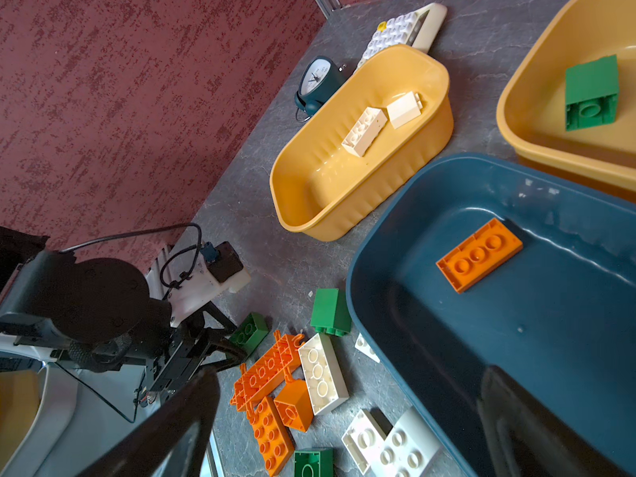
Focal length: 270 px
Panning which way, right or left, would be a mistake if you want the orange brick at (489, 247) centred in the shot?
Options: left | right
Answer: left
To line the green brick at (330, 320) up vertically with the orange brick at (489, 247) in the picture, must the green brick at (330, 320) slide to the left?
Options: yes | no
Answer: no
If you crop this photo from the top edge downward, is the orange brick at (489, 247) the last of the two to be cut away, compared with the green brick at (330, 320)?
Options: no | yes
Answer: no
